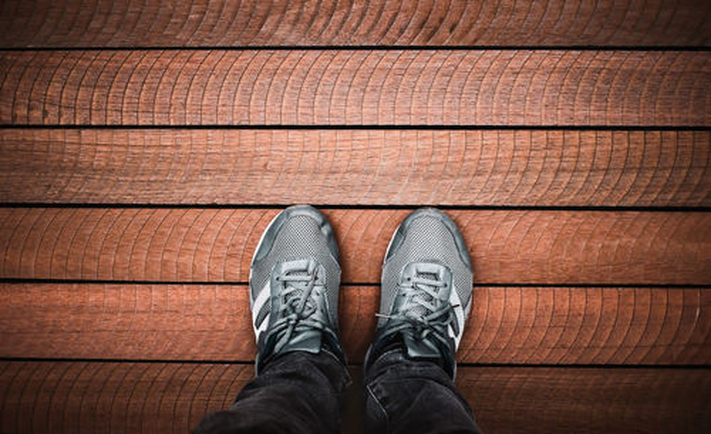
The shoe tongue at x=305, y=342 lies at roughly 697 mm from the camera.
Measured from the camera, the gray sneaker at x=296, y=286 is 736 mm away.
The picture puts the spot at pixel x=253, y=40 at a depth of 730 mm.
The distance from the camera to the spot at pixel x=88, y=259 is 741 mm.
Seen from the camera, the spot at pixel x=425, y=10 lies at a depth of 722 mm.
